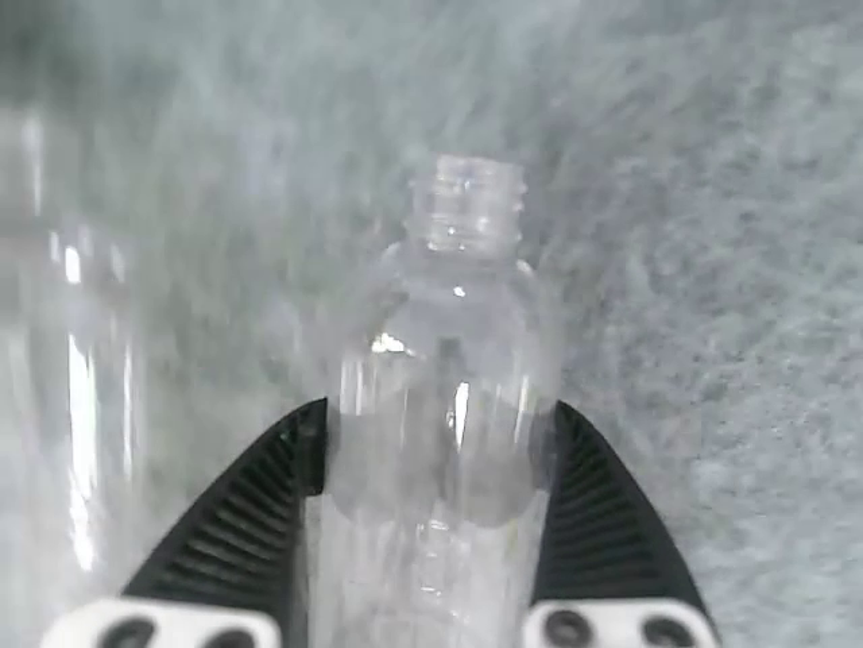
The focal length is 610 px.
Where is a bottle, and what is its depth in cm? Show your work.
Position in the image: (445, 344)
Opposite edges: (329, 398), (550, 412)
Size in the image = √((550 − 329)² + (412 − 398)²) = 221 px
Real size ≈ 4.7 cm
Distance = focal length × real size / size in the image = 610 × 4.7 / 221 = 13.0 cm
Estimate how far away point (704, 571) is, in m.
0.155
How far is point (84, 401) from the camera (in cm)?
13.7
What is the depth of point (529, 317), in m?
0.123
